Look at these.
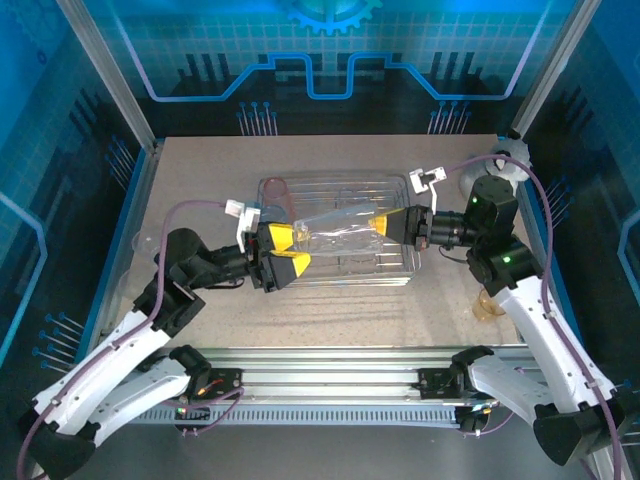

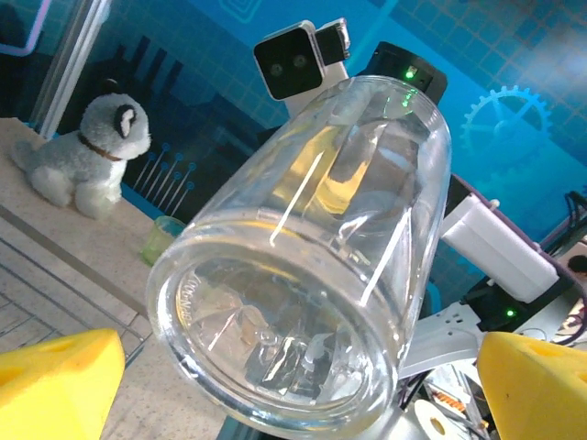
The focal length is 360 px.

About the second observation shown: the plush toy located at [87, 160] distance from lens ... 608 mm
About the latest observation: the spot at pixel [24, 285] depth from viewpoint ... 470 mm
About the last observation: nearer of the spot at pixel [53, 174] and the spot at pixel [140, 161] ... The spot at pixel [53, 174]
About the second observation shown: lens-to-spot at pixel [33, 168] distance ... 612 mm
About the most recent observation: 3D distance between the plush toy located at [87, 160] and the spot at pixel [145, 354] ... 342 mm
